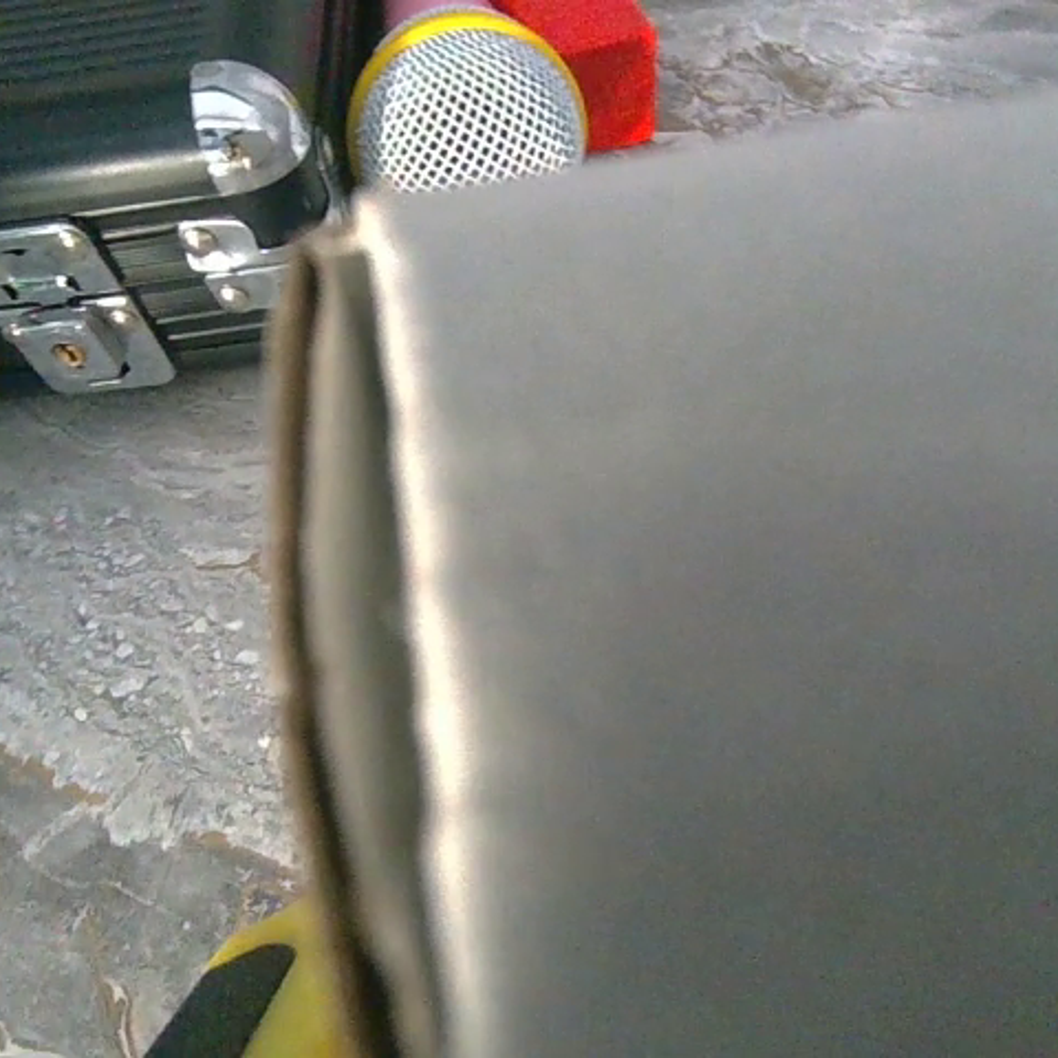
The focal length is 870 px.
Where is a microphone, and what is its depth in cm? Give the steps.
Pixel: (468, 100)
Edge pixels: (353, 95), (580, 95)
Apparent size = 580 − 353 = 227 px
True size ≈ 4.7 cm
Depth = focal length × true size / apparent size = 870 × 4.7 / 227 = 18.0 cm
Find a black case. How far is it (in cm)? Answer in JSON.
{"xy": [23, 148], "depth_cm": 14.3}
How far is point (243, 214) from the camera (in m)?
0.152
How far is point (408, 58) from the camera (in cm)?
17.1
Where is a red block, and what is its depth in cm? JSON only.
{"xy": [605, 38], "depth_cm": 20.4}
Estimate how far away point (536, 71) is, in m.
0.174
